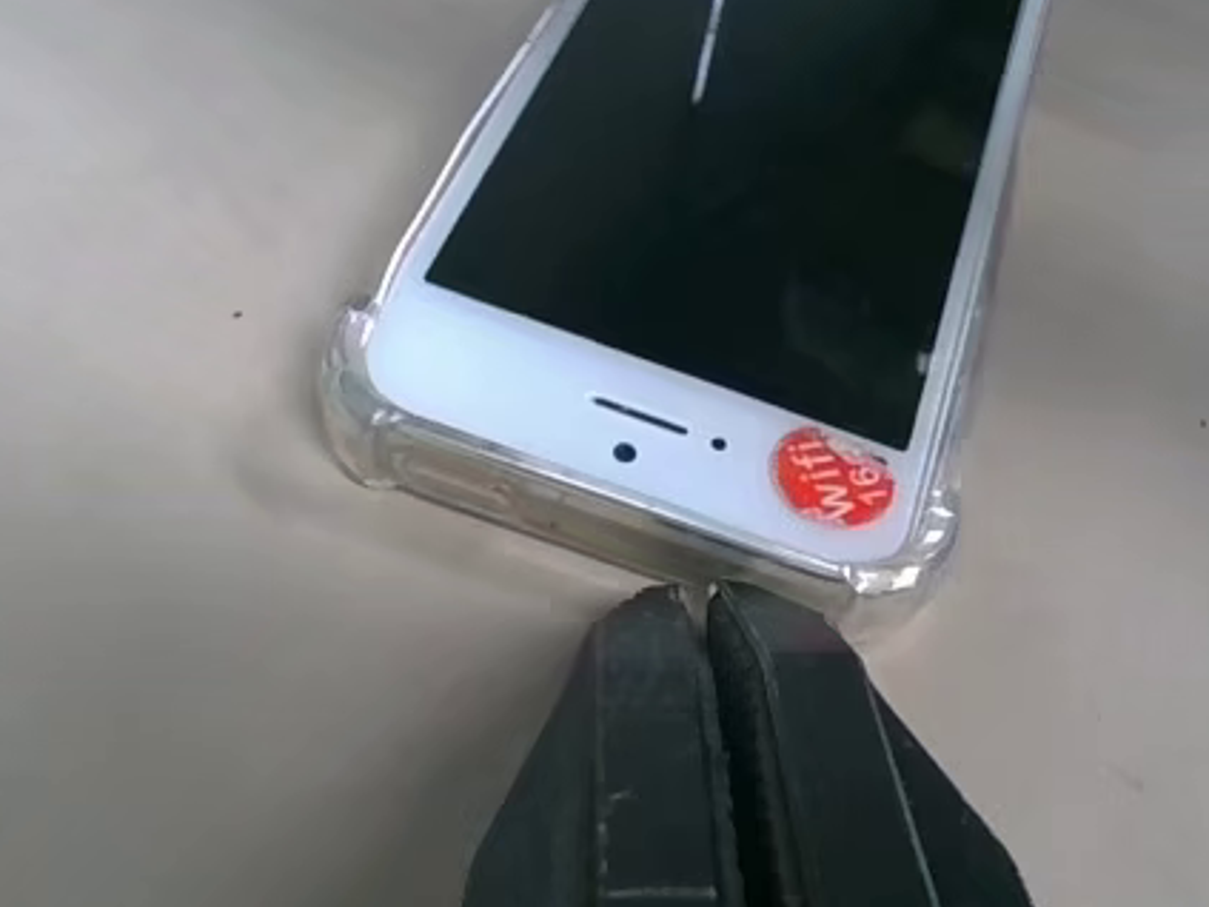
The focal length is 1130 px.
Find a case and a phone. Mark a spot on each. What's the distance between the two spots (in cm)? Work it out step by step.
Case: pixel (389, 449), depth ≈ 10.6 cm
Phone: pixel (668, 332), depth ≈ 11.2 cm
Gap in the image plane ≈ 2.9 cm
Depth gap = 11.2 − 10.6 = 0.6 cm
Straight-line distance = √(gap in the image plane² + depth gap²) = √(2.9² + 0.6²) = 3.0 cm
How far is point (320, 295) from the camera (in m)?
0.121
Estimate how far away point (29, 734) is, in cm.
9.4
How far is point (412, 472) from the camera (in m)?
0.109
